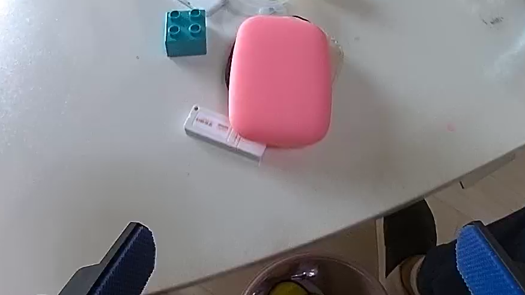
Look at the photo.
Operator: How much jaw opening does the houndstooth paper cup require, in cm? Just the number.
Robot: No houndstooth paper cup in view.
